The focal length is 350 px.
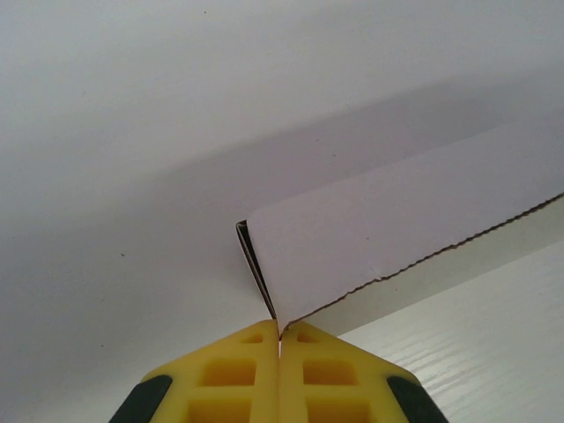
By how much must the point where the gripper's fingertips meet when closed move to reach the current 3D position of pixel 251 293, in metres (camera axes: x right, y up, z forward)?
(-0.017, -0.011, 0.098)

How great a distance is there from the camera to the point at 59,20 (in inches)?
8.07

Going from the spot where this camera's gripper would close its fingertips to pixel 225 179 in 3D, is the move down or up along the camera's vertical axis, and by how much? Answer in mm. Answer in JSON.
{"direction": "up", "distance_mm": 53}

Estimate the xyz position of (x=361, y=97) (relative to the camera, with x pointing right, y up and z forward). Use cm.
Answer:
(5.2, 7.1, 21.6)

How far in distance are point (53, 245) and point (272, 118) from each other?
14.1cm

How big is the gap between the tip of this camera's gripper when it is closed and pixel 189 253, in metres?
0.11

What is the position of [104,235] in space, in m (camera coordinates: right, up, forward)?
(-0.095, -0.013, 0.188)

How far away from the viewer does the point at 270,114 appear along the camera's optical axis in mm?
208

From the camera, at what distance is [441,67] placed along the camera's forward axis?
0.22 metres

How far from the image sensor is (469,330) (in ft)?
0.66

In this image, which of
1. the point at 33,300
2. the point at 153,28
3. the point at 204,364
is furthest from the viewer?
the point at 153,28

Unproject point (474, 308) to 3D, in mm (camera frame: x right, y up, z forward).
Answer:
(115, -57, 202)

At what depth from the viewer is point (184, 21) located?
212mm

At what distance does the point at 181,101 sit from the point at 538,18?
0.25m

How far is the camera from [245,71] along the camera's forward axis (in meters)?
0.21

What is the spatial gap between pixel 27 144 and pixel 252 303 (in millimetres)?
154

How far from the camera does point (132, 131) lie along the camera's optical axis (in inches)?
7.81

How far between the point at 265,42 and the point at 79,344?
20.3 centimetres

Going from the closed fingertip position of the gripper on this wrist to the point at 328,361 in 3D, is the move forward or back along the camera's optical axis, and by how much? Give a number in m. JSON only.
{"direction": "back", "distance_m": 0.022}

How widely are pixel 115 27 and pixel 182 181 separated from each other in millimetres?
105

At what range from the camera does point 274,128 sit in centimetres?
20.7

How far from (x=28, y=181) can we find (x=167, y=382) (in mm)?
180

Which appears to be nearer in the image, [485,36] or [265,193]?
[265,193]

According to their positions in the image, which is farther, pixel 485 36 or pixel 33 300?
pixel 485 36

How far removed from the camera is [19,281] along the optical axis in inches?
7.10

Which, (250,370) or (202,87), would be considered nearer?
(250,370)

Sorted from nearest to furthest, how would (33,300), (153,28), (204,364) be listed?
(204,364)
(33,300)
(153,28)
